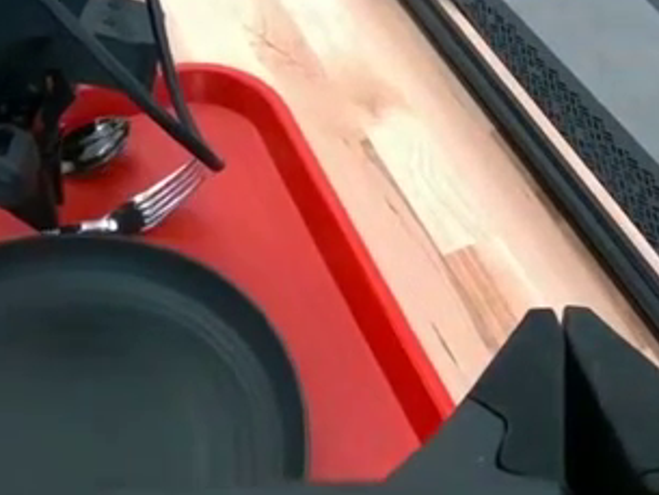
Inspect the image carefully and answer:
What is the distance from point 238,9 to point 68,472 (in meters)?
0.380

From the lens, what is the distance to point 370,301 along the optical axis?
0.426 m

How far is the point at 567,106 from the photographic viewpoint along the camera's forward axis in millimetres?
937

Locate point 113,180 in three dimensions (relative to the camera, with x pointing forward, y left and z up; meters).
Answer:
(0.488, 0.134, 0.044)

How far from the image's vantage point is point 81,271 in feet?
1.377

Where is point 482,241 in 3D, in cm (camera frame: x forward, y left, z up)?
(47.0, -10.5, 0.4)

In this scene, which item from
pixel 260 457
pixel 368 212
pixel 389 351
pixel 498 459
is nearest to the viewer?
pixel 498 459

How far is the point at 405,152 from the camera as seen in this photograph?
51.5 centimetres

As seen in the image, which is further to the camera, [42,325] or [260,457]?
[42,325]

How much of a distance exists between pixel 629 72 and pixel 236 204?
1.780 m

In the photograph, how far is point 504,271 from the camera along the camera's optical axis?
45.7cm

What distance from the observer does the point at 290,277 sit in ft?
1.473

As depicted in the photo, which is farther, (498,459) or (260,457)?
(260,457)

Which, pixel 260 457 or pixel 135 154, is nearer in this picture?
pixel 260 457

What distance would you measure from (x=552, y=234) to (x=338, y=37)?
246mm

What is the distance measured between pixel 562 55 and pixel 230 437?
72.47 inches

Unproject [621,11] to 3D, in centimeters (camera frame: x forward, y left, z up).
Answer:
(209.1, -92.8, 75.9)

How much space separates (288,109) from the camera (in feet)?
1.651

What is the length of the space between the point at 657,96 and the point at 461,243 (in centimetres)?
168.4

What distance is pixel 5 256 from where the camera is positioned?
0.416m

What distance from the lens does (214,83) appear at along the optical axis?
1.716ft

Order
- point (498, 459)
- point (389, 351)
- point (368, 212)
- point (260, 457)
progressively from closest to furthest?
point (498, 459)
point (260, 457)
point (389, 351)
point (368, 212)

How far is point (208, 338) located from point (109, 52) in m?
0.157
